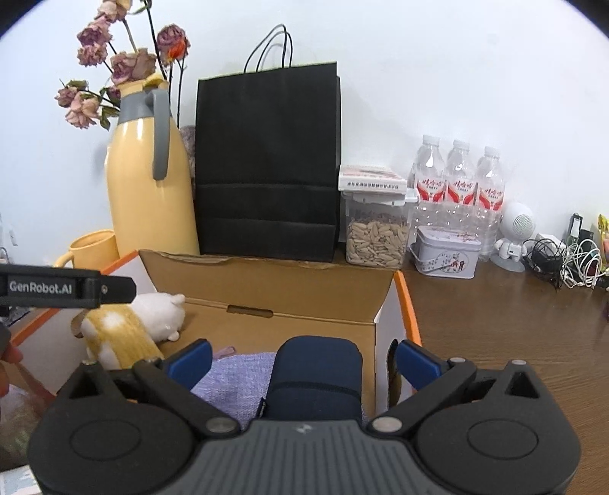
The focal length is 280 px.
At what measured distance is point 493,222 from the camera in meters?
0.440

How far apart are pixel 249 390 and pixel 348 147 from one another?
452 millimetres

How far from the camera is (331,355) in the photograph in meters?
0.222

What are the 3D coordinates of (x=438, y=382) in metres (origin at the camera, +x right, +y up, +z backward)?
(0.040, -0.032, -0.073)

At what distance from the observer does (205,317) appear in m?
0.317

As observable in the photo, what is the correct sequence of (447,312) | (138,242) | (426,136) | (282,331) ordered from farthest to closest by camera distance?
(426,136)
(138,242)
(447,312)
(282,331)

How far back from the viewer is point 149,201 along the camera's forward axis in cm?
34.1

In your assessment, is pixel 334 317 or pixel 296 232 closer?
pixel 334 317

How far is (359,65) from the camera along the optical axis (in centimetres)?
41.6

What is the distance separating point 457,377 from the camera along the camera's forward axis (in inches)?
2.93

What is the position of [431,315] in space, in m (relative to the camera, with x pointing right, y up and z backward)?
(0.158, -0.051, -0.327)

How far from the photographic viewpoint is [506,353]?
0.252 m

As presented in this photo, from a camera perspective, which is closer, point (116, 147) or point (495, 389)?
point (495, 389)

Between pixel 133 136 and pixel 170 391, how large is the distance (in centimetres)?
38.5

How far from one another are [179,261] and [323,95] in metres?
0.309

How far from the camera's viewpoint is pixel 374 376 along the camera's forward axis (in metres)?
0.240

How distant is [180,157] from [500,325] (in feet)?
1.630

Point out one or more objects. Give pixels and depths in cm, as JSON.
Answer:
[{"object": "plain white wall", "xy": [457, 76], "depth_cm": 38.1}]
